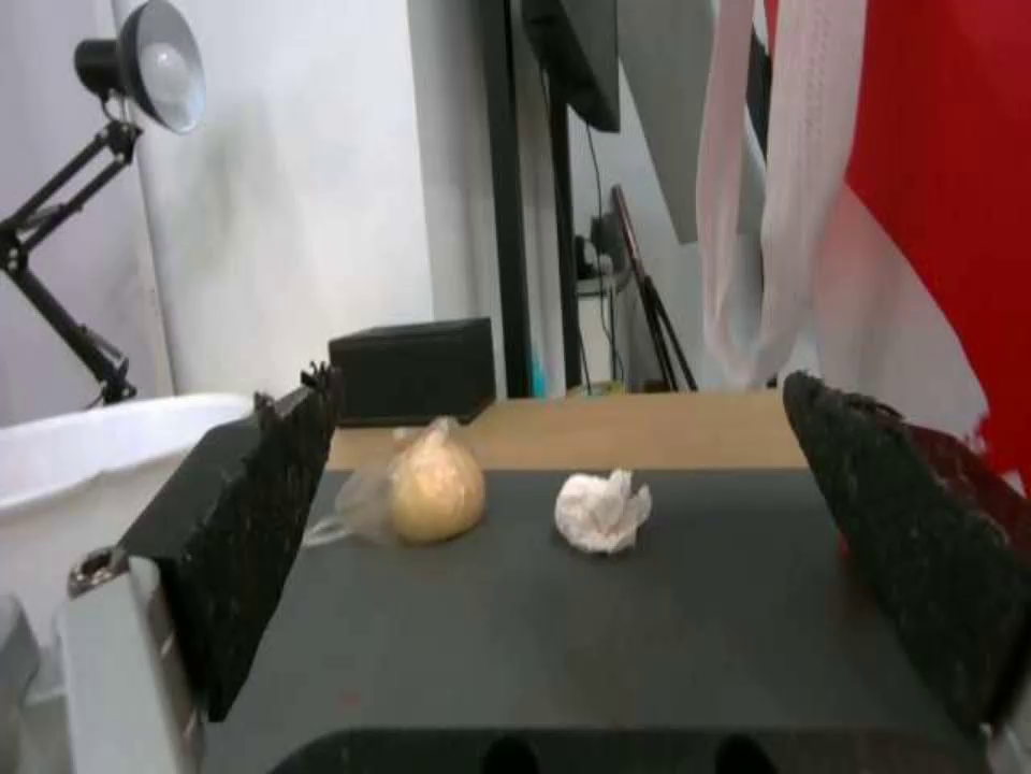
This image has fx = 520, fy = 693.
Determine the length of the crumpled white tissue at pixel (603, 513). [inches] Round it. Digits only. 3
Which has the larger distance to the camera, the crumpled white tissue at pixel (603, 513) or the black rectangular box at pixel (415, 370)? black rectangular box
